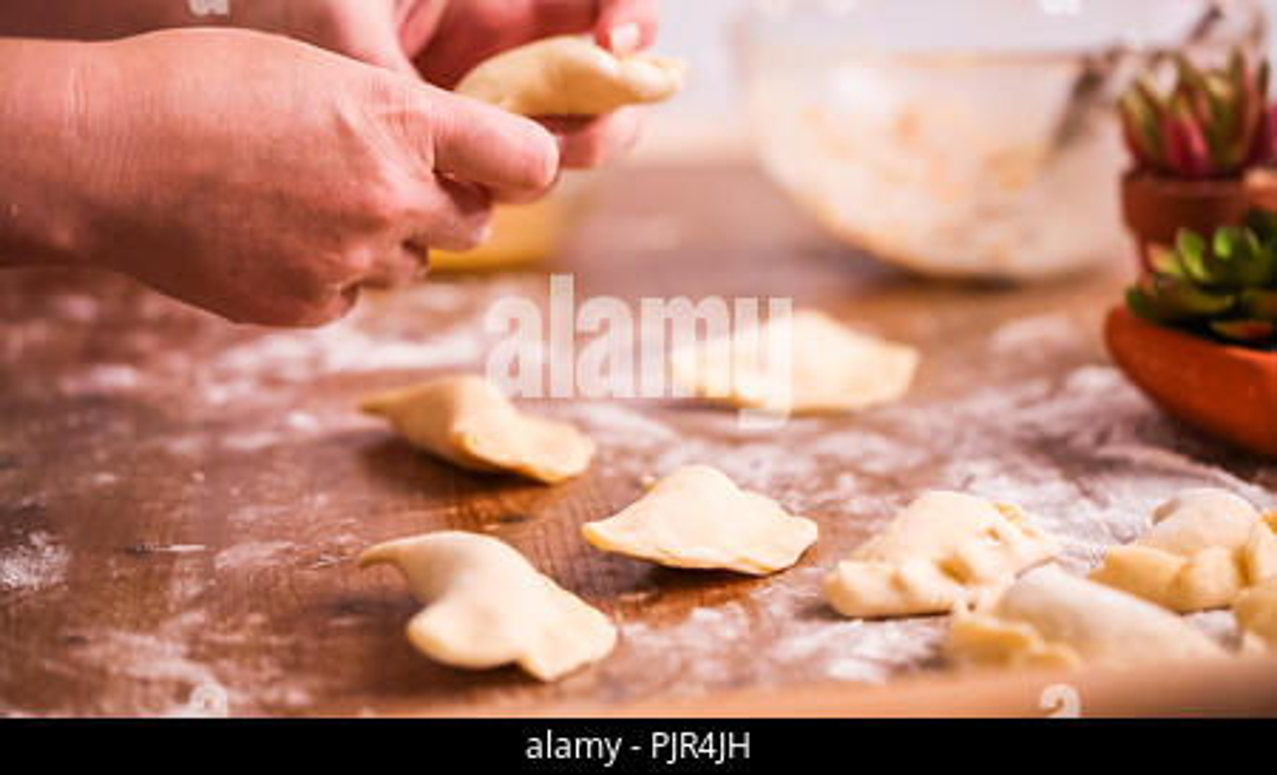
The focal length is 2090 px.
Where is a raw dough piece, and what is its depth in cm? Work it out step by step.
Location: (1071, 628)
Edges: (952, 628), (1221, 651)
Span in pixels = √((1221 - 952)² + (651 - 628)²) = 270 px
Physical span ≈ 6.9 cm
Depth = focal length × physical span / span in pixels = 2090 × 6.9 / 270 = 53.4 cm
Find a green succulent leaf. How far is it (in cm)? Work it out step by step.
Location: (1184, 302)
Edges: (1147, 296), (1233, 305)
Span in pixels = √((1233 - 1147)² + (305 - 296)²) = 86 px
Physical span ≈ 2.7 cm
Depth = focal length × physical span / span in pixels = 2090 × 2.7 / 86 = 65.6 cm
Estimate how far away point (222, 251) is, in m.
0.61
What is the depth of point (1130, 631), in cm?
53.0
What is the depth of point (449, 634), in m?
0.54
